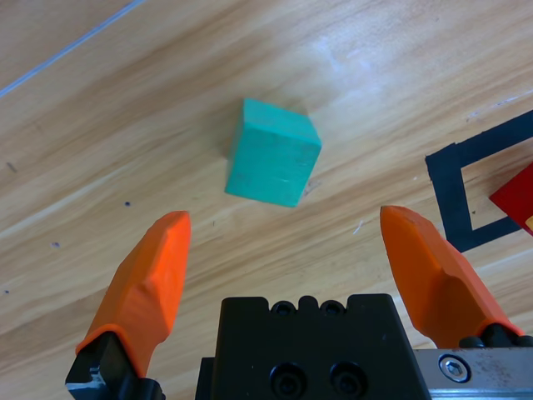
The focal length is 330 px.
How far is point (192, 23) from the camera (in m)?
0.163
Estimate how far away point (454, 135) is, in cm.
20.6
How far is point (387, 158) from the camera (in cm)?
21.3
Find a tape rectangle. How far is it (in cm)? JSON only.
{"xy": [459, 187], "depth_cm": 22.9}
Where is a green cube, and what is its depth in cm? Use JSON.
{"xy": [273, 152], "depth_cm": 16.1}
